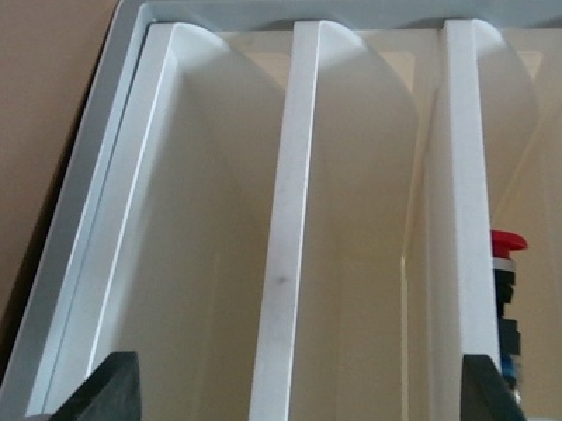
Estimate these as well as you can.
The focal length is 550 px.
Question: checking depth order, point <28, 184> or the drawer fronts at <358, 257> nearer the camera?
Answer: point <28, 184>

